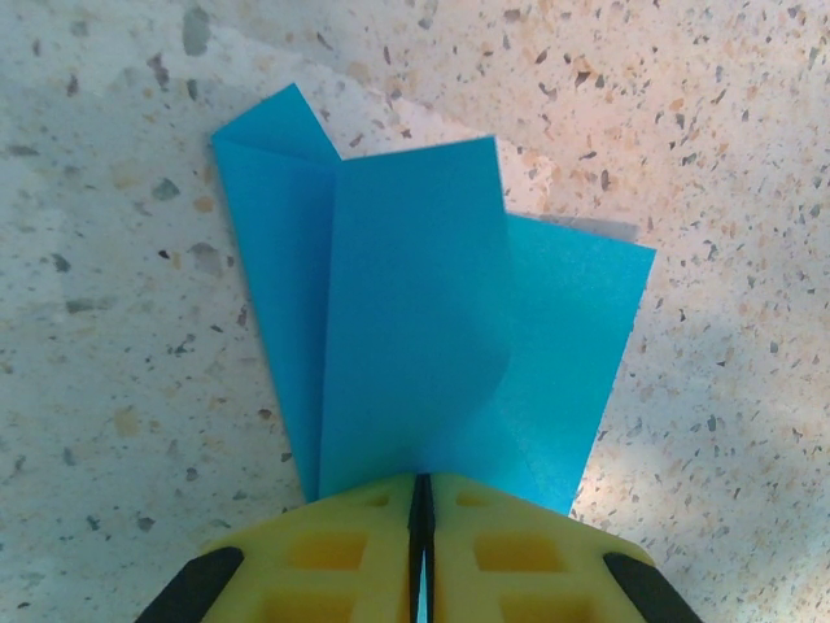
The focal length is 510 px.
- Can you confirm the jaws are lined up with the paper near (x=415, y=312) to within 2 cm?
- no
